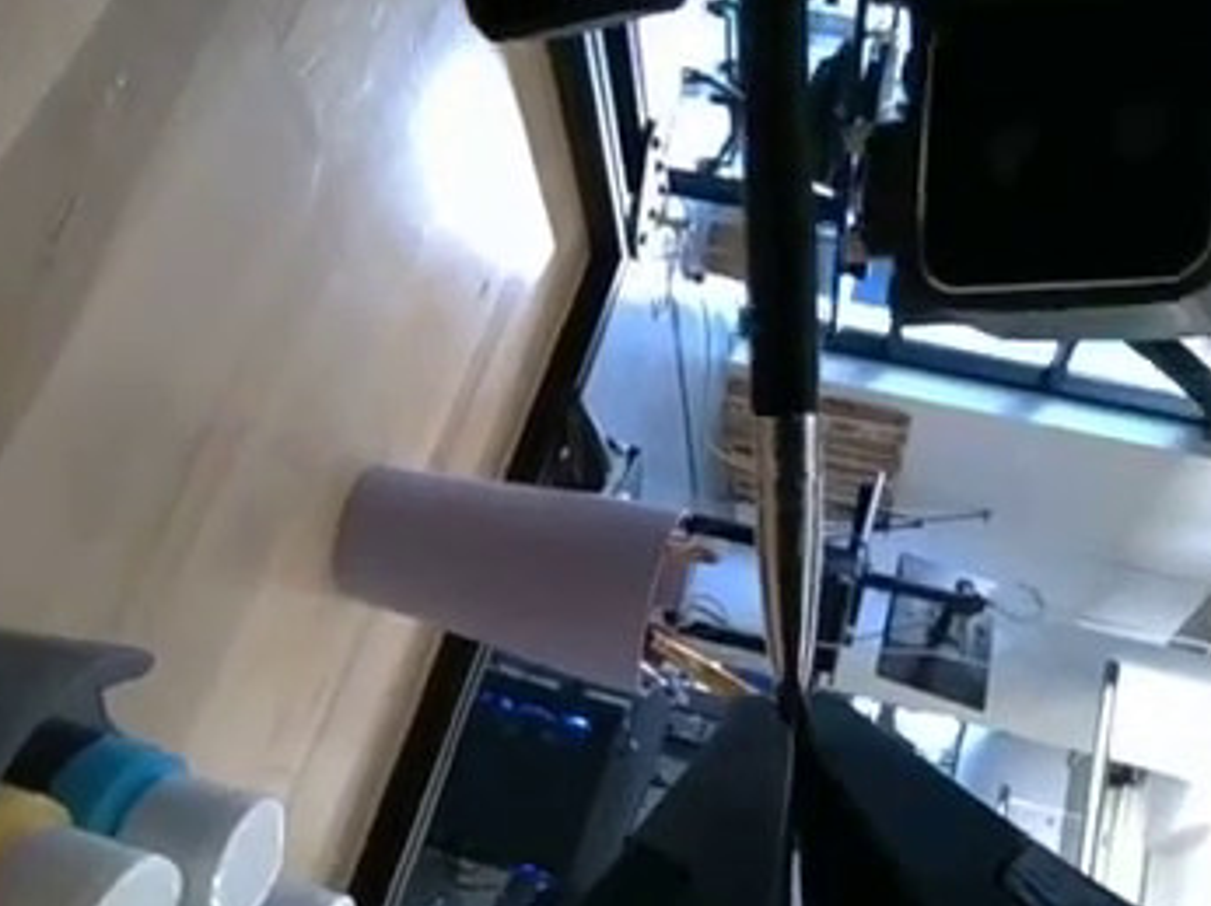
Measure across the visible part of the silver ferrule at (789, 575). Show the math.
Physical size ≈ 2.3 cm
Edge pixels: (789, 418), (789, 683)
Size in pixels = 683 - 418 = 265 px
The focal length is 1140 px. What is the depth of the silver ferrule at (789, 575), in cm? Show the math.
Depth = focal length · physical size / size in pixels = 1140 · 2.3 / 265 = 9.9 cm
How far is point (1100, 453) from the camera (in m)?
4.608
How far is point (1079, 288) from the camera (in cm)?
16.4
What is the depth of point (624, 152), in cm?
65.4
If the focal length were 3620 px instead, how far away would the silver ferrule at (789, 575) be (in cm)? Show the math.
Depth = focal length · physical size / size in pixels = 3620 · 2.3 / 265 = 31.4 cm
